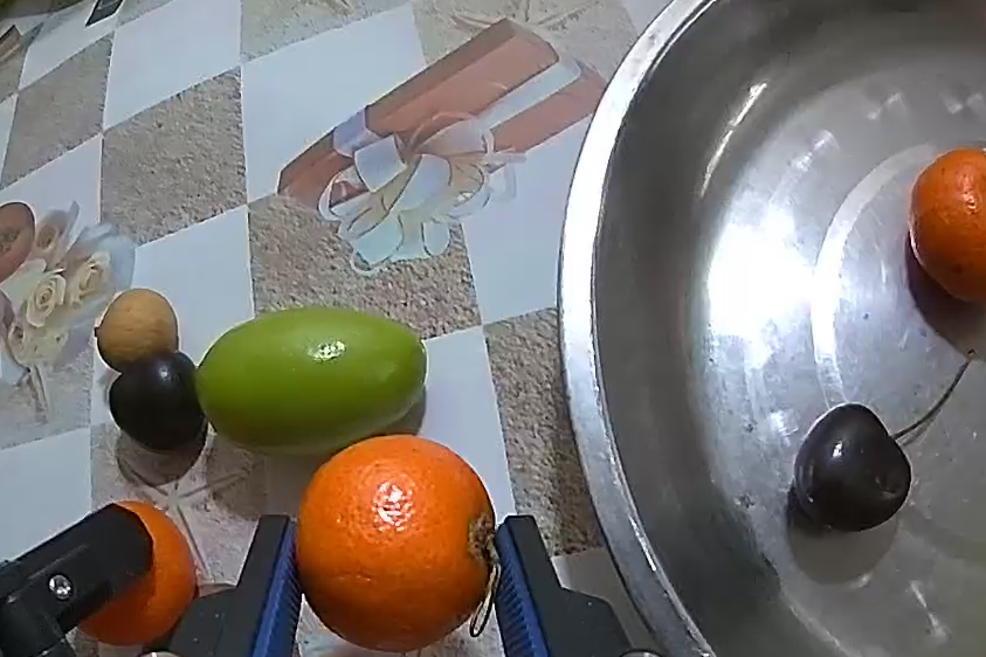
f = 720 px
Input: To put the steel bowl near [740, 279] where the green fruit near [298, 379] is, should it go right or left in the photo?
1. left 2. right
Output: 1.
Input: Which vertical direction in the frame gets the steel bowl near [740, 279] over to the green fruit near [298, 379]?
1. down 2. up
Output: 1.
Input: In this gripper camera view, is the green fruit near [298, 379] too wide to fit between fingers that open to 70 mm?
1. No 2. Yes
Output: 1.
